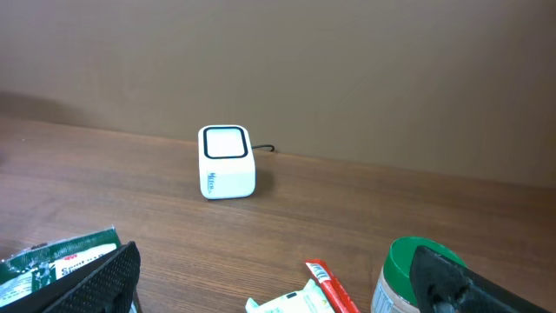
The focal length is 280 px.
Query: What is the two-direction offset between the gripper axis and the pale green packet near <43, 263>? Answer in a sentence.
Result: The gripper should go 24.9 centimetres to the left and 15.8 centimetres down.
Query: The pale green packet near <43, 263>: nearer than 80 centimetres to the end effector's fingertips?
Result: Yes.
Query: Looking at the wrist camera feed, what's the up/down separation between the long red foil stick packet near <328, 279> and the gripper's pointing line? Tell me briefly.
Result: Estimate: 17.1 centimetres down.
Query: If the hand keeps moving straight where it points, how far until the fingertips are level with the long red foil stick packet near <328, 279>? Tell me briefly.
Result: 14.5 centimetres from the fingertips.
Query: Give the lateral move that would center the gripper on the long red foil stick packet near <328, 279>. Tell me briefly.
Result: Something like 5.6 centimetres to the right.
